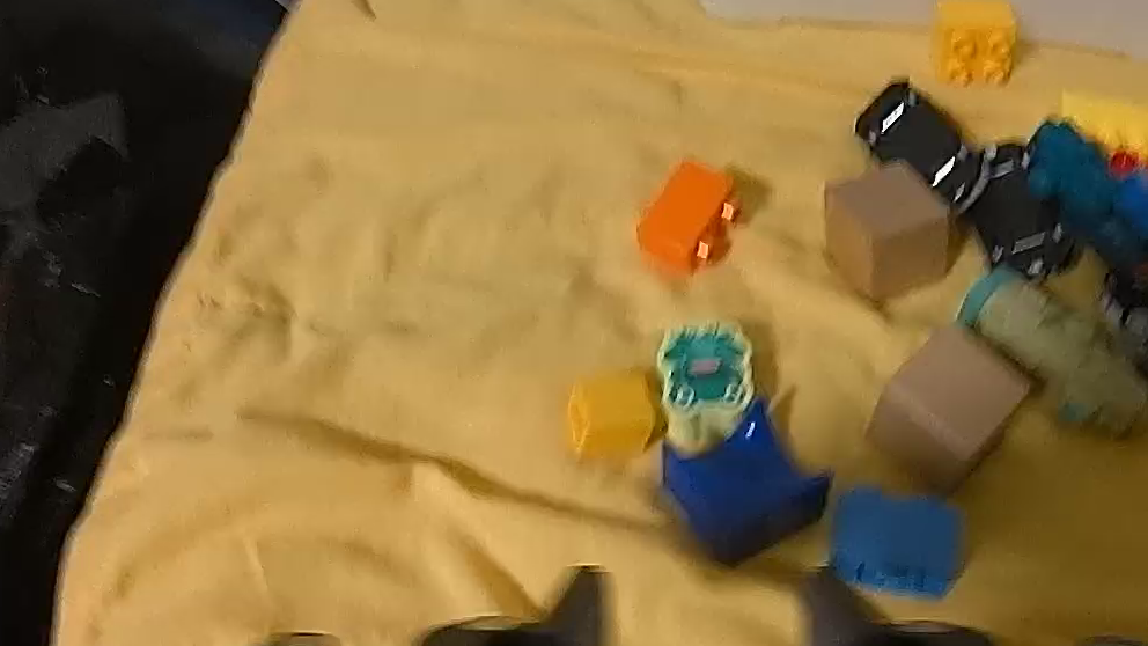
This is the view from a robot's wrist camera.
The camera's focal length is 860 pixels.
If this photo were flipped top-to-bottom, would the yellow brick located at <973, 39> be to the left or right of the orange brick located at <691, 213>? Right
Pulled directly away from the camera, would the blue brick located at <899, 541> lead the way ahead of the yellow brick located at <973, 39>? No
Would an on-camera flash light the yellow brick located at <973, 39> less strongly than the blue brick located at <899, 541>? Yes
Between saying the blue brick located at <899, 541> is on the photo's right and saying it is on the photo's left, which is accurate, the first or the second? The first
